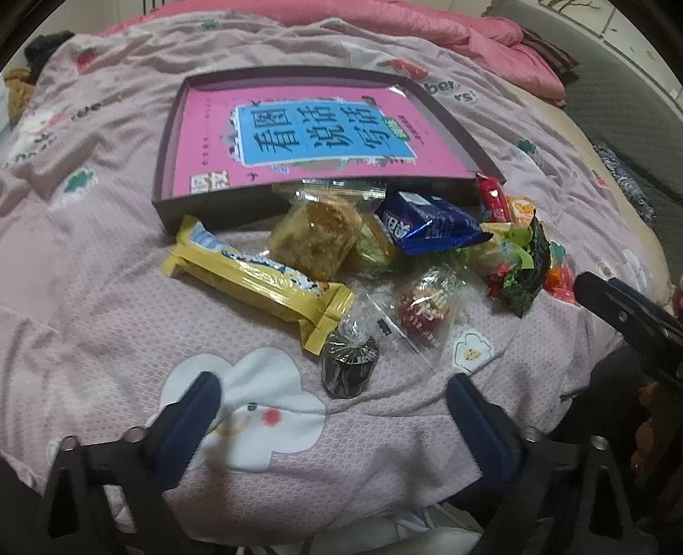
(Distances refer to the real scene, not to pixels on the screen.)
### Measure the straight-line distance from the point at (234, 205) to the point at (244, 182).
43 mm.

### I want the depth gap: how far behind the point at (256, 240) is the point at (555, 259)?
30 mm.

### Along the viewing direction, how far away is the point at (234, 205)?
163 mm.

### Find the real distance, not the image one, between the point at (166, 318) and the point at (340, 357).
101 mm.

